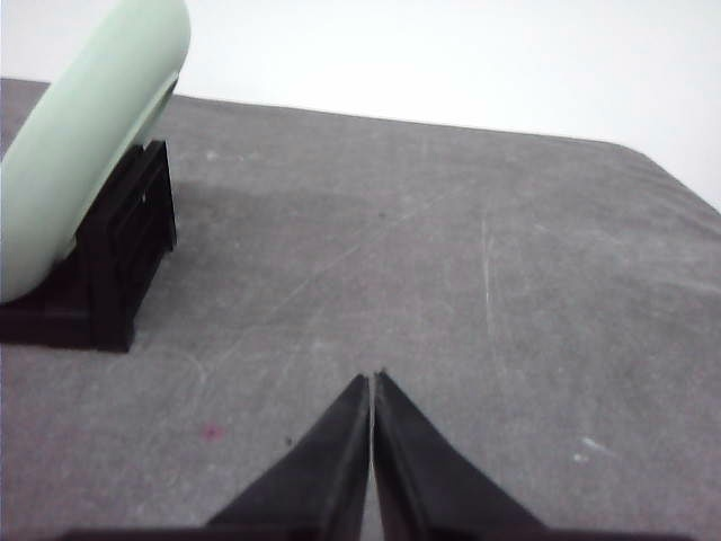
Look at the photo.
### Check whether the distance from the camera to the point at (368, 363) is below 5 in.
No.

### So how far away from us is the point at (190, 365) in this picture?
~11.0 in.

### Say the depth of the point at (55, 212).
~8.3 in.

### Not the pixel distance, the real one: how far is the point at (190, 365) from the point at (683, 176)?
~29.9 in.

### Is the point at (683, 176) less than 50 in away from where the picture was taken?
Yes.

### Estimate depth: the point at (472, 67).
~26.1 in.

